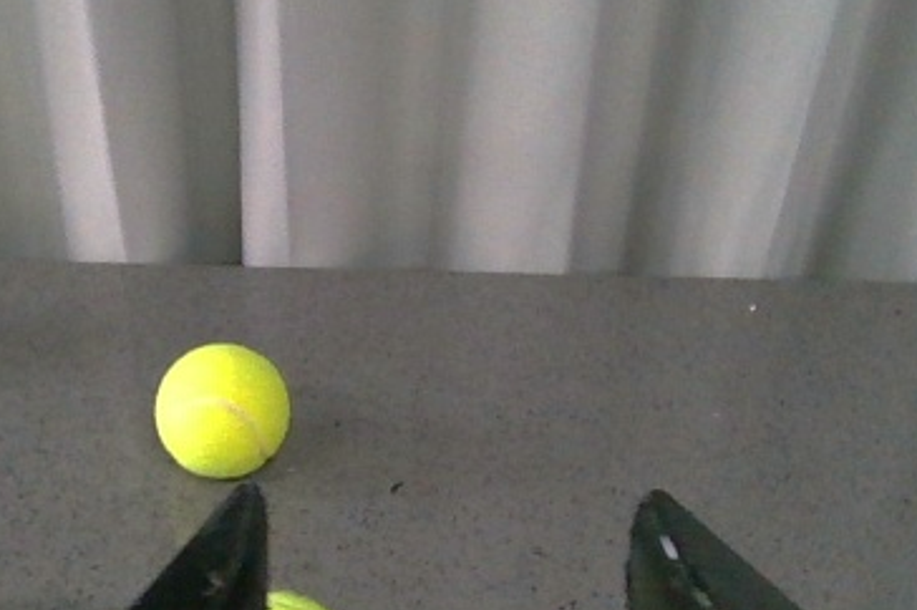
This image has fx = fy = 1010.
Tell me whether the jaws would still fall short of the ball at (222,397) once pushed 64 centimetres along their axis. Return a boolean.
false

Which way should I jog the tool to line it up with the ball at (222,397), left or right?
left

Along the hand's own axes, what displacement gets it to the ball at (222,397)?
7.0 centimetres left, 21.9 centimetres down, 31.9 centimetres forward

